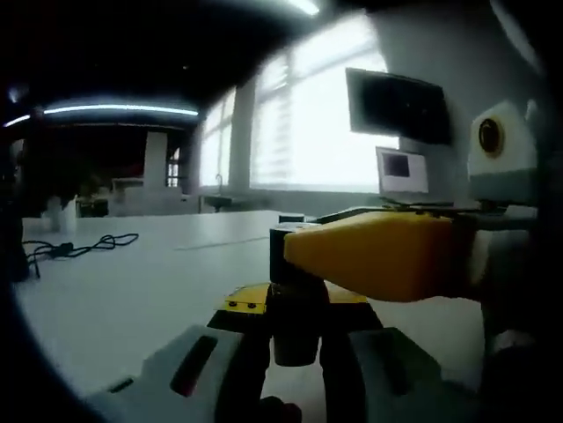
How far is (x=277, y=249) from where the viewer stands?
9.0 centimetres

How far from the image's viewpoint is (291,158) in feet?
5.713

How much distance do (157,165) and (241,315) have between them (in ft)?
16.627

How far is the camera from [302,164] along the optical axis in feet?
5.416

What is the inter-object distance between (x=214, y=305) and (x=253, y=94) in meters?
2.608

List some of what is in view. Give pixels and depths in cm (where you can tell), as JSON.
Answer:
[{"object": "white table", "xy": [133, 291]}, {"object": "black cable", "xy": [79, 251]}, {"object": "dark bottle", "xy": [297, 327], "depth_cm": 8.1}, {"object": "monitor", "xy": [401, 107], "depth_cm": 73.4}]

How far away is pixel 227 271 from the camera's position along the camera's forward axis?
1.135 ft

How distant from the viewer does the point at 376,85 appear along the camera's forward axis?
2.418ft

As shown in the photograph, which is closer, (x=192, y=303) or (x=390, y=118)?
(x=192, y=303)

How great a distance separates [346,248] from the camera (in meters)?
0.060

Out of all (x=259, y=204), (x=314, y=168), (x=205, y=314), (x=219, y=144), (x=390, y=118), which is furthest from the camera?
(x=219, y=144)

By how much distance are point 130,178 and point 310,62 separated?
4666mm

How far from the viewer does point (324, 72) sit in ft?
4.517

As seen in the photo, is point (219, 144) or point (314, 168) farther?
point (219, 144)

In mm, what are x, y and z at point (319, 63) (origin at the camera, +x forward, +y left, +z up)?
(1401, -303, 1373)

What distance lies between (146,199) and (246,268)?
4.516 ft

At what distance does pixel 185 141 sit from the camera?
4283 millimetres

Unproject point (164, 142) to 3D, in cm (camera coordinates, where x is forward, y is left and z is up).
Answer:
(388.6, 324.4, 164.9)
